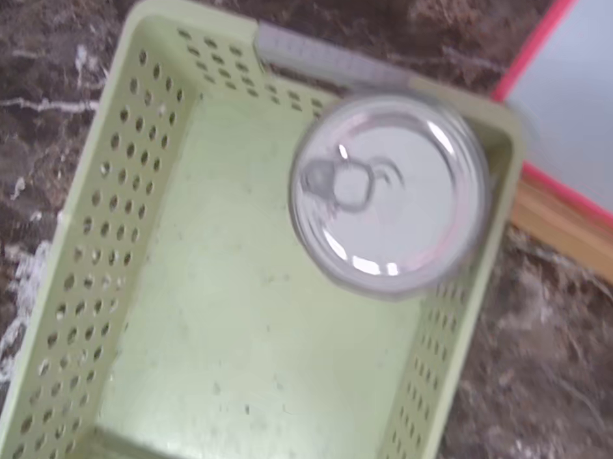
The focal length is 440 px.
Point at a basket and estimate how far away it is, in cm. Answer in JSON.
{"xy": [86, 248], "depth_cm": 24.4}
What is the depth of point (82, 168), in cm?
22.7
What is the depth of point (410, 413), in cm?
25.5
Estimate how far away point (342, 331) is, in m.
0.298
